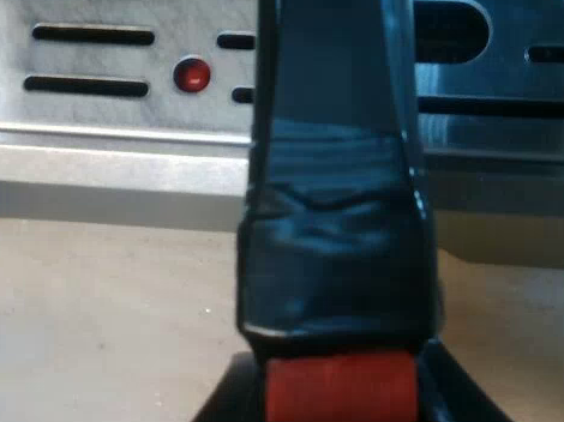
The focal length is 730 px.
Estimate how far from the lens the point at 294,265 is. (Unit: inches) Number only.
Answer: 3.9
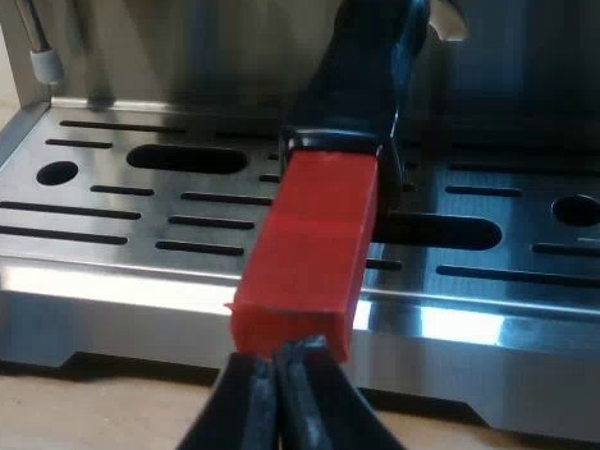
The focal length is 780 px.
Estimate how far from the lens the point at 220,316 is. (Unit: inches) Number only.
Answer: 11.2
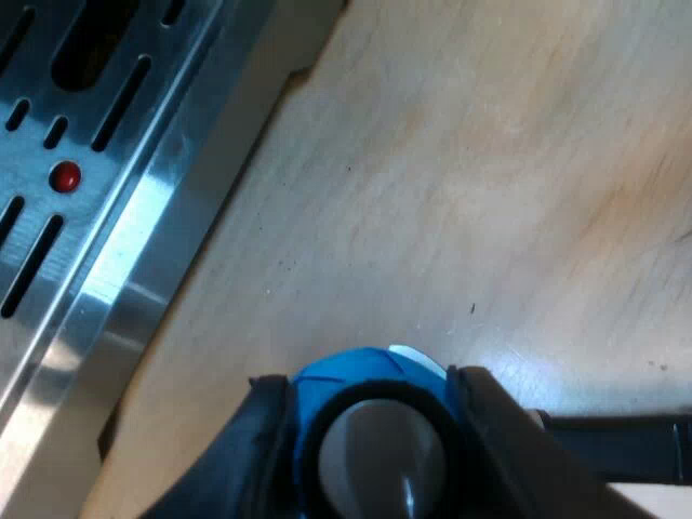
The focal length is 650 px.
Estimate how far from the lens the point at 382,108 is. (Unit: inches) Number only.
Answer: 10.8
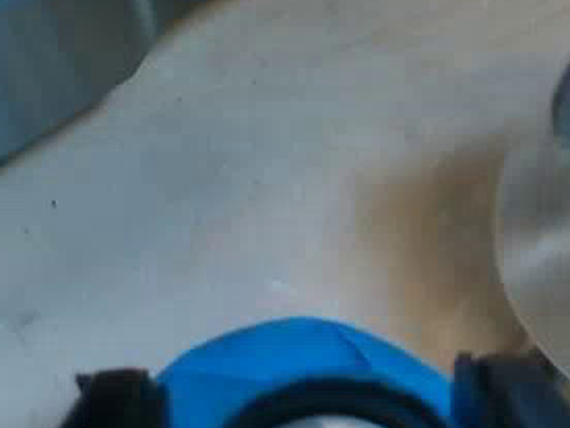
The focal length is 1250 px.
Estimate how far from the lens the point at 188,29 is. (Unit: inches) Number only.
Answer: 10.0
